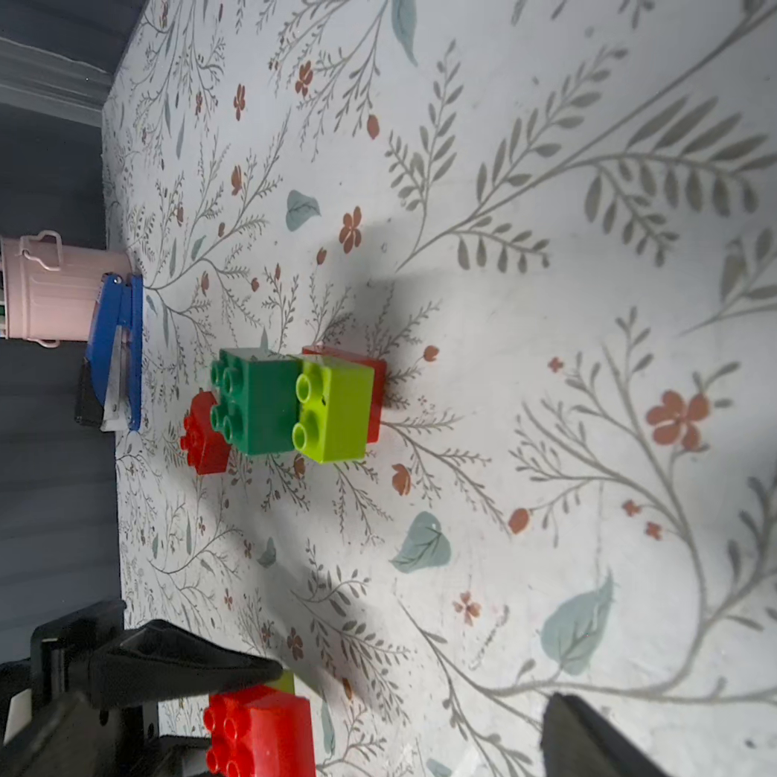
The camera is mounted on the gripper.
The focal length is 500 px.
The arm brings its fingertips to the lime green brick at (333, 382) by translating the gripper 2 mm right, 29 mm up and 95 mm forward.
